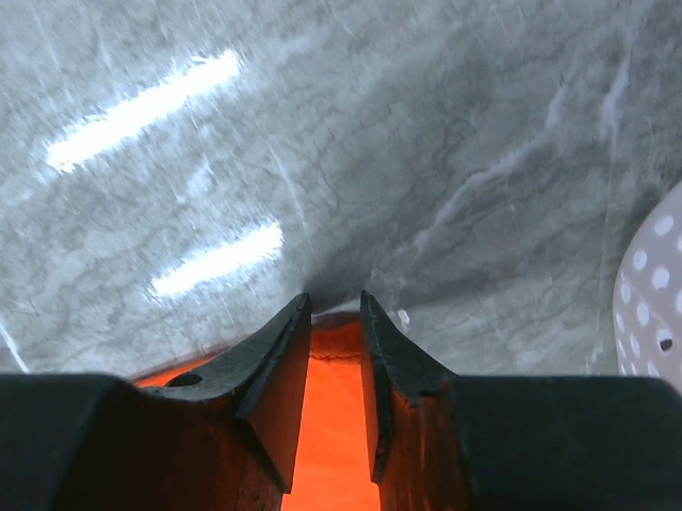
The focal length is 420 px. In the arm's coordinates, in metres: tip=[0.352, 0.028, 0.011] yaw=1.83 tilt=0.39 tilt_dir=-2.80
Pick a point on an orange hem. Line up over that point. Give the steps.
Orange hem: at (336, 427)
Spot straight below the gripper: (335, 302)
Gap right in the picture ≈ -0.001 m
Gap up in the picture ≈ -0.066 m
Picture right, in the arm's axes = (cos(yaw), sin(yaw)) = (cos(1.83), sin(1.83)) = (-0.256, 0.967)
Picture up, in the arm's axes = (-sin(yaw), cos(yaw)) = (-0.967, -0.256)
Move = gap right · picture right + gap up · picture up = -0.001 · (-0.256, 0.967) + (-0.066) · (-0.967, -0.256) = (0.064, 0.016) m
New position = tip + move = (0.352, 0.028) + (0.064, 0.016) = (0.416, 0.044) m
Distance to move = √(0.064² + 0.016²) = 0.066 m
Lined up to begin with (within 0.02 m)? 0.066 ≥ 0.02, so no
